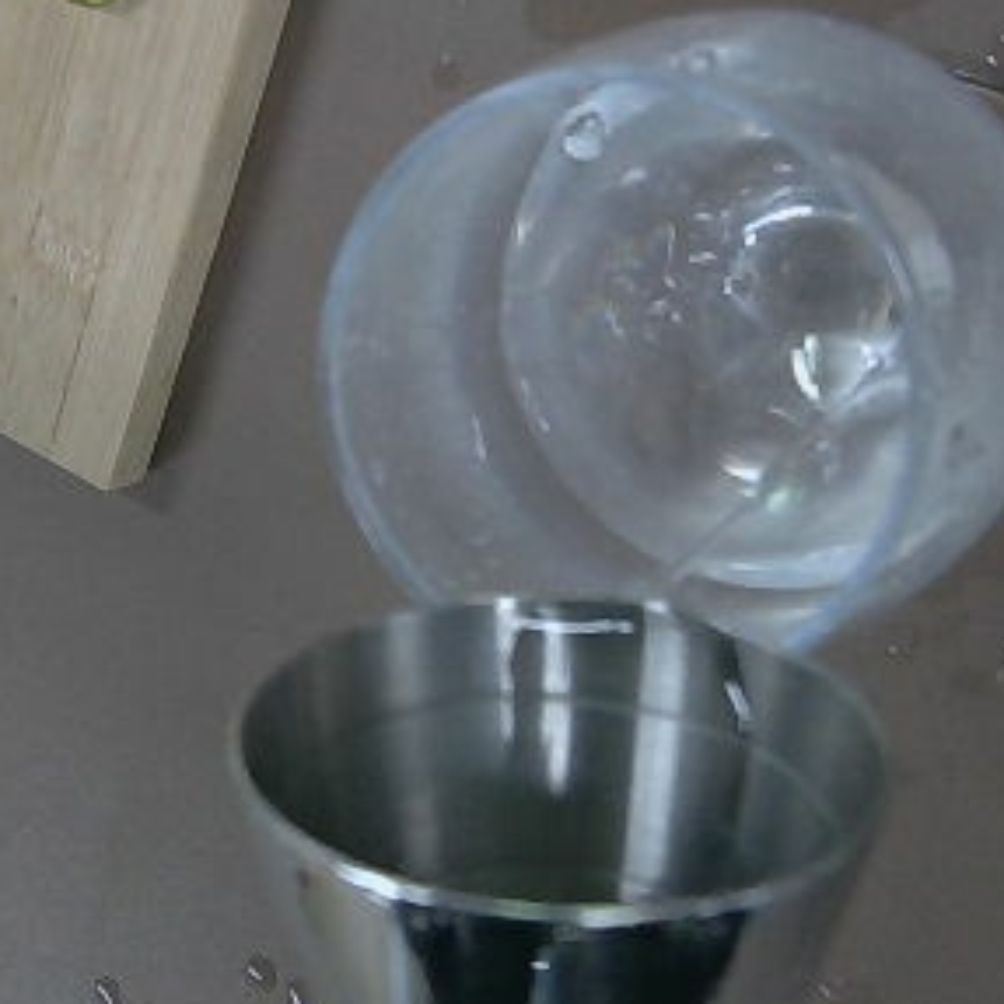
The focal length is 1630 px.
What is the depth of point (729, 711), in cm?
16.8
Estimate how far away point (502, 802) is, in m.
0.174
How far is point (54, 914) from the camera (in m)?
0.466
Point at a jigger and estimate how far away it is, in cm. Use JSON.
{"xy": [561, 834], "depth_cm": 17.3}
